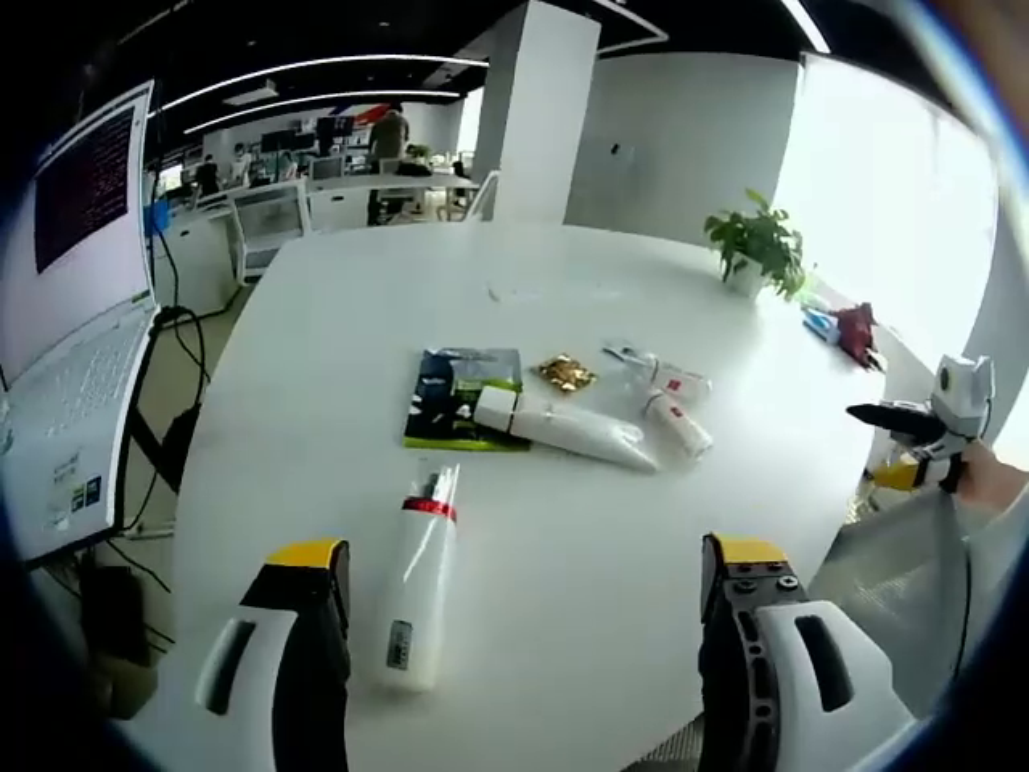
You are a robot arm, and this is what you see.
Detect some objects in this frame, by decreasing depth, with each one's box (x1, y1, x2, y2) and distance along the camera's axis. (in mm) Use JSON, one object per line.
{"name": "white office chair", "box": [463, 170, 500, 222], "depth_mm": 1846}
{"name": "white office chair", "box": [230, 180, 312, 286], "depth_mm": 1247}
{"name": "green potted plant", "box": [704, 188, 806, 299], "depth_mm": 796}
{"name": "gold wrapped candy", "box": [535, 354, 596, 394], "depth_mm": 413}
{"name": "white tube", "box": [624, 357, 712, 404], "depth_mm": 401}
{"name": "white tube", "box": [645, 389, 712, 458], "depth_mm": 348}
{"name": "white tube", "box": [473, 386, 659, 471], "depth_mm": 308}
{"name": "white plastic bottle", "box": [376, 465, 460, 692], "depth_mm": 142}

